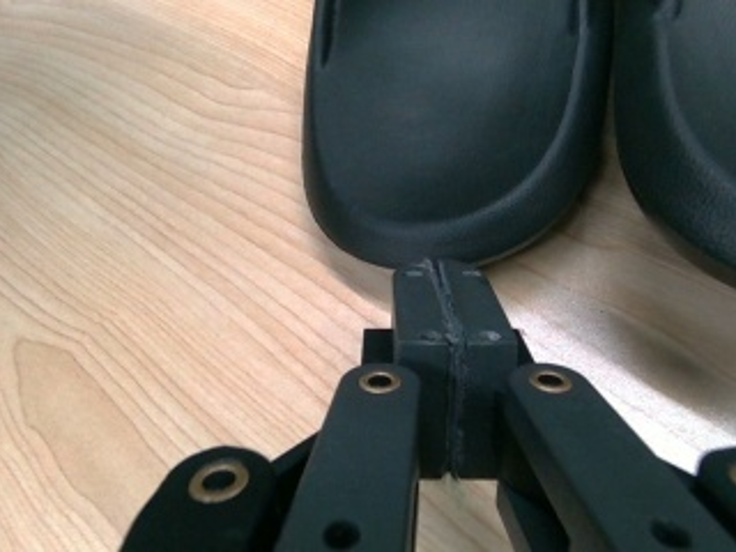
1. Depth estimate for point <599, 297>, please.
I'd estimate 5.1 inches.
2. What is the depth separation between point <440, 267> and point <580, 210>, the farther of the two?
It's 1.6 inches farther away.
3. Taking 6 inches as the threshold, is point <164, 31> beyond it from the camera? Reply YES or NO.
YES
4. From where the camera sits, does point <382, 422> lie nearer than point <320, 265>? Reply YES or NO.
YES
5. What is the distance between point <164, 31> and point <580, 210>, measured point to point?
Straight line: 8.8 inches.
